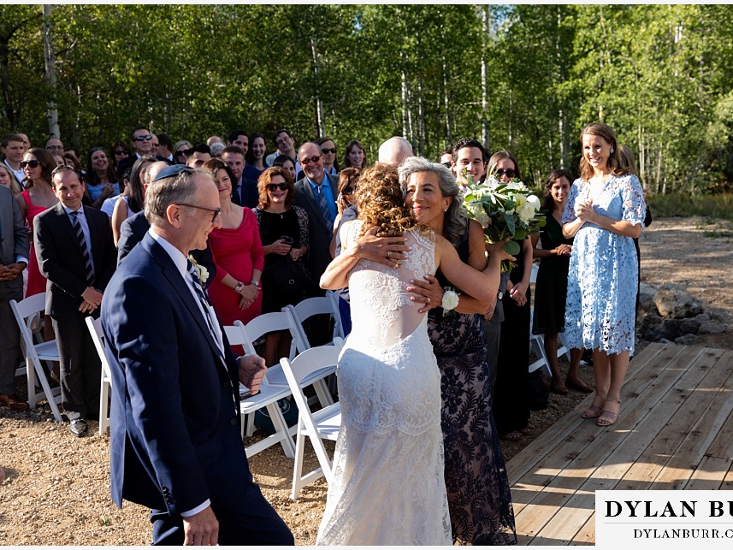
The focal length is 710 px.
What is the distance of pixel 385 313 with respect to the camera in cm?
306

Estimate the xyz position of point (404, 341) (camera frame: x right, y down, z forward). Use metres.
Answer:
(0.16, 0.29, 3.06)

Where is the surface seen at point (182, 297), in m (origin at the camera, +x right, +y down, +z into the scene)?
(-0.60, 0.07, 2.35)

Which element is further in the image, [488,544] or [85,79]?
[85,79]

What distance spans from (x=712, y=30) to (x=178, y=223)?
76.1ft

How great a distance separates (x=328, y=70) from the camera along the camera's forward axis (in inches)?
785

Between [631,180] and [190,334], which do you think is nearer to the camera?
[190,334]

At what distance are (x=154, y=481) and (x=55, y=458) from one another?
10.1 feet

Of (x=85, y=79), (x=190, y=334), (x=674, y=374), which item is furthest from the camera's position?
(x=85, y=79)

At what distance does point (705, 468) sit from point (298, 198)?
152 inches

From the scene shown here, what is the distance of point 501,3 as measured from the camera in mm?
24531

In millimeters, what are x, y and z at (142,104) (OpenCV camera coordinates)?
(-5979, -4544, 19100)

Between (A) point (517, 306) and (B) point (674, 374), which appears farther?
(B) point (674, 374)

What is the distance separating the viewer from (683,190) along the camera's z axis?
2220cm

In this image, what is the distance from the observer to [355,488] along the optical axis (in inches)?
122

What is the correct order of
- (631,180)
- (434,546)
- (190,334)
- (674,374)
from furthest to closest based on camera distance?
1. (674,374)
2. (631,180)
3. (434,546)
4. (190,334)

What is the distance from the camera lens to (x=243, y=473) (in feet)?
8.11

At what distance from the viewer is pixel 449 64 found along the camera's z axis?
2222cm

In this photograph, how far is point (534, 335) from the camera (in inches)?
244

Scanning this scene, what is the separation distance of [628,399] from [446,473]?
8.93ft

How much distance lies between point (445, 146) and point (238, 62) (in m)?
8.08

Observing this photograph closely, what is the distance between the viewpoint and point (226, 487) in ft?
7.88

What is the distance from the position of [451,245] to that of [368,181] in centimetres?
49
